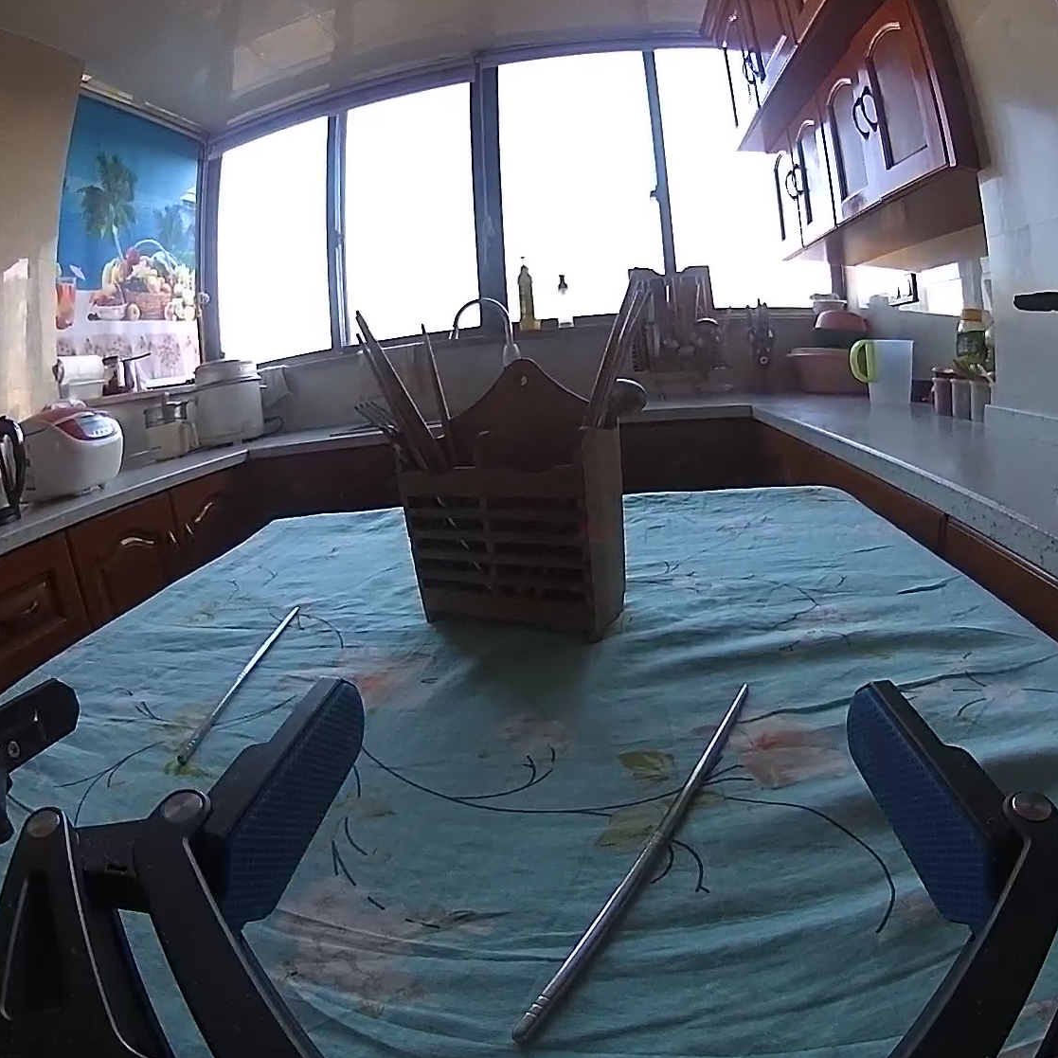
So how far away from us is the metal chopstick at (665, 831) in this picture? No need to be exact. 8 inches
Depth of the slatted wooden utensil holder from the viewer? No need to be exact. 15 inches
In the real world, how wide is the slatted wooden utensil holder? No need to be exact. 6 inches
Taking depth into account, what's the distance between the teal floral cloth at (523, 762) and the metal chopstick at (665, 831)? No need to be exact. 3 inches
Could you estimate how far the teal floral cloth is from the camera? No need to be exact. 10 inches
